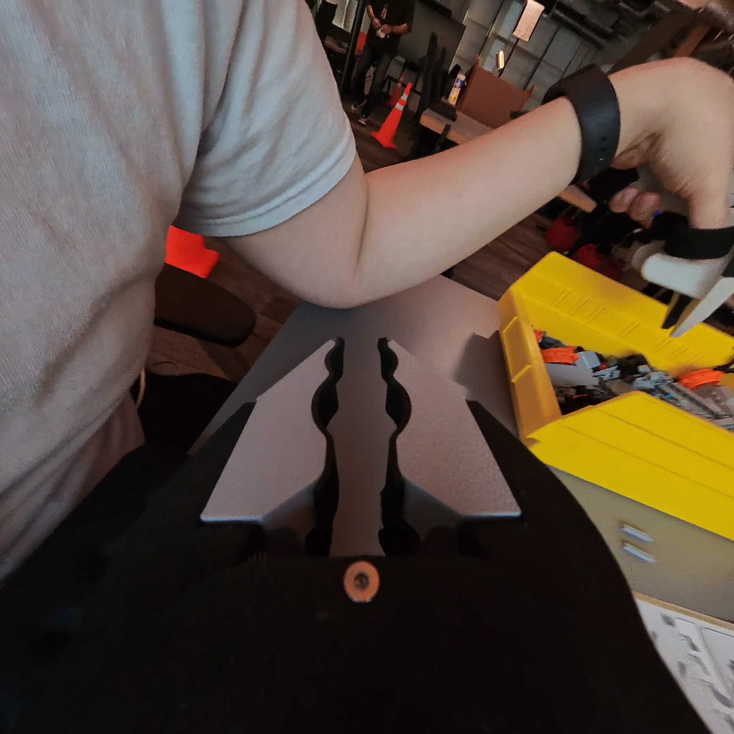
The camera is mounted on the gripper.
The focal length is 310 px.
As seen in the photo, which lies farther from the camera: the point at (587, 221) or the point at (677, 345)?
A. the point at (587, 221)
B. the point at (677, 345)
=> A. the point at (587, 221)
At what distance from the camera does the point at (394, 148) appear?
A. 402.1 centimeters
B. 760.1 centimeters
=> A. 402.1 centimeters
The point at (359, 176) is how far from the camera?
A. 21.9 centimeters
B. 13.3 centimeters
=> A. 21.9 centimeters
